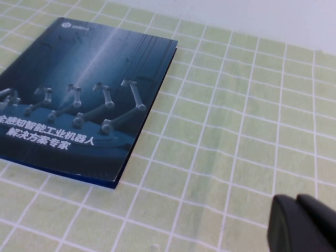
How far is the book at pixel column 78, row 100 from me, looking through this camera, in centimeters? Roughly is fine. 41 cm
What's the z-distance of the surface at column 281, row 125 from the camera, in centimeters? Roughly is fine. 43 cm
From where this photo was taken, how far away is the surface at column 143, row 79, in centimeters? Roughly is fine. 45 cm
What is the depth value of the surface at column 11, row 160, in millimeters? 348 mm
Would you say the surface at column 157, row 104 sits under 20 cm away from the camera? No
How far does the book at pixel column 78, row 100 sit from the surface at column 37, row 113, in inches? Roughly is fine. 2 in
